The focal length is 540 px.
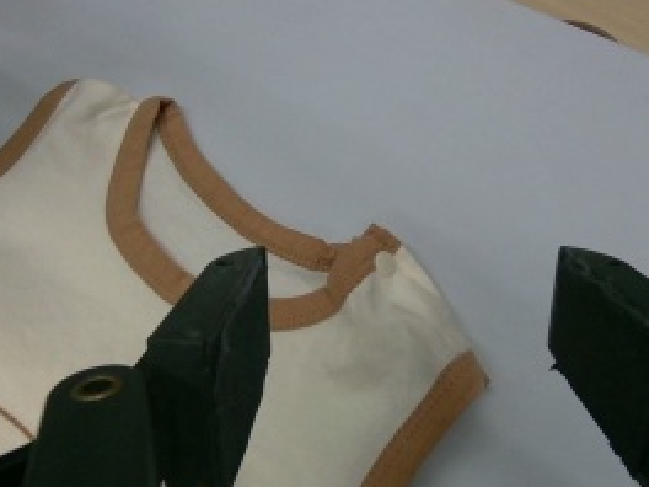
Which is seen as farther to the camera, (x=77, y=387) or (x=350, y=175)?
(x=350, y=175)

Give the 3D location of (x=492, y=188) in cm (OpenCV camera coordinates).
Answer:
(6.7, -2.2, 20.8)

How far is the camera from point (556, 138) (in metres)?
0.22

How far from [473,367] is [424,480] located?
0.04 m

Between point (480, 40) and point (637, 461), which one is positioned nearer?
point (637, 461)

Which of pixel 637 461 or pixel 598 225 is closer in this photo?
pixel 637 461

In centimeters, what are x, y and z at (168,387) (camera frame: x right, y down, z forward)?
(-1.9, 1.8, 6.8)

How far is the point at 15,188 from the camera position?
220 millimetres

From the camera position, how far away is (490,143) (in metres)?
0.22

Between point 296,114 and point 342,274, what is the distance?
8.0 cm

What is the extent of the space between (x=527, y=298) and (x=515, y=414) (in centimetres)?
4.1

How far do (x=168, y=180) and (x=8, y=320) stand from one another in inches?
2.96

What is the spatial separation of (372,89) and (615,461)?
0.17 m

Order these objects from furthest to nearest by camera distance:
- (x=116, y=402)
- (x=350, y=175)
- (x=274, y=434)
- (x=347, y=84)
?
(x=347, y=84) > (x=350, y=175) > (x=274, y=434) > (x=116, y=402)

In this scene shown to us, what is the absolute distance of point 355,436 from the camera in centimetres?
16.6

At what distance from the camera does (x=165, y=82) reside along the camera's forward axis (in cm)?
24.6

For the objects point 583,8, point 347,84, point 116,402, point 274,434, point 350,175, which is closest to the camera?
point 116,402

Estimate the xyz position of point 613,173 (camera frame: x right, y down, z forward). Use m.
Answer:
(0.117, -0.028, 0.208)

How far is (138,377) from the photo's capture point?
6.9 centimetres

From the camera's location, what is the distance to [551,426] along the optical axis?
16.4cm

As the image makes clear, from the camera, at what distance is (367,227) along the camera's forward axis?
20.3 cm

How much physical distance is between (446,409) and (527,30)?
7.38 inches

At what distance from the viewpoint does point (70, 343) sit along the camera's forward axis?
0.19 meters
